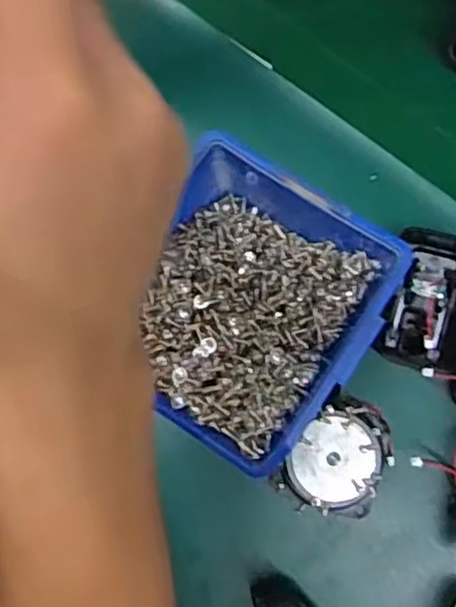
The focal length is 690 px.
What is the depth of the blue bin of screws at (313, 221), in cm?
33.3
